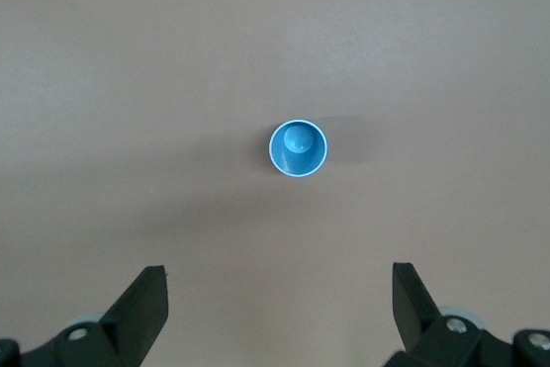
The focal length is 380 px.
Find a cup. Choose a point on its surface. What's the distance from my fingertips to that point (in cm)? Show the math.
Where the fingertips would meet: at (280, 270), depth ≈ 16.4 cm
Cup: at (297, 143), depth ≈ 60.5 cm
Ahead = object depth - fingertip depth = 60.5 - 16.4 = 44.1 cm
Right of the fingertips ≈ -0.2 cm
Down from the fingertips ≈ -4.0 cm
Straight-line distance = √(ahead² + right² + down²) = √(44.1² + (-0.2)² + (-4.0)²) = 44.3 cm
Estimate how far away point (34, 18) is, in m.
0.598
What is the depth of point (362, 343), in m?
0.659
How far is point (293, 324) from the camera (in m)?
0.656
